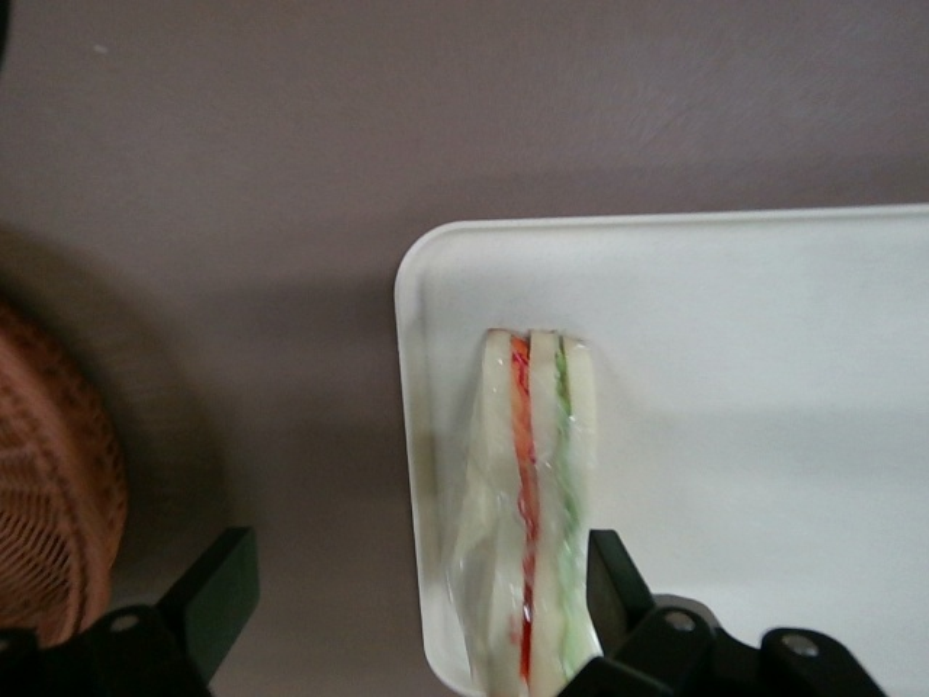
From the current fingertip position, the cream tray @ (756, 363) is reached by moving 147 mm right, 32 mm up and 103 mm forward.
The left/right gap between the gripper fingers and the sandwich @ (530, 508) measures 40 mm right.
The remaining forward travel before the fingers are even with the basket @ (51, 492) is 95 mm.
